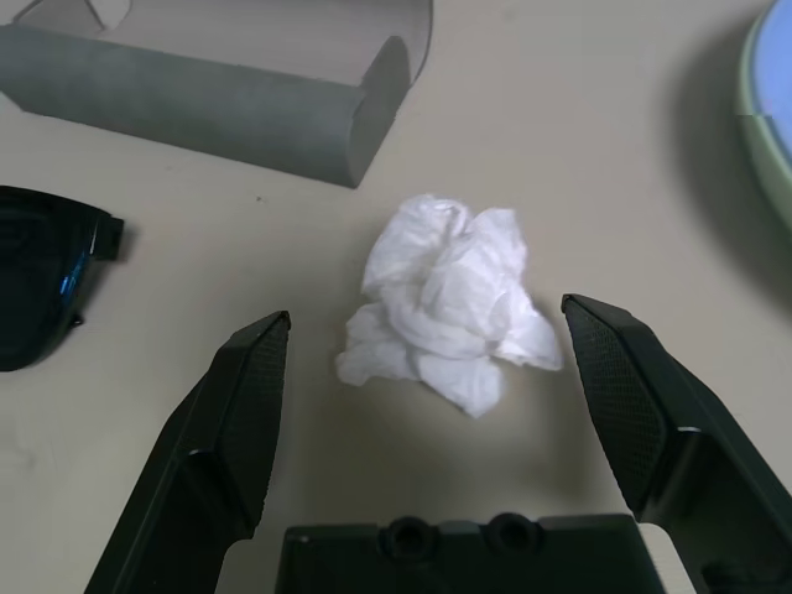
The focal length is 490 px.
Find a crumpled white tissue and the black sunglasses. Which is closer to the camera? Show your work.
Crumpled white tissue: at (443, 303), depth ~ 11.7 cm
Black sunglasses: at (43, 271), depth ~ 14.5 cm
Depths: 11.7 < 14.5
Answer: crumpled white tissue
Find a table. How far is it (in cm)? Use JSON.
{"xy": [593, 149], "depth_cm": 17.0}
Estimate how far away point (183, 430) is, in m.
0.083
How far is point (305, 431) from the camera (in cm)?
12.9
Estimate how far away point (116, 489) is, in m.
0.123
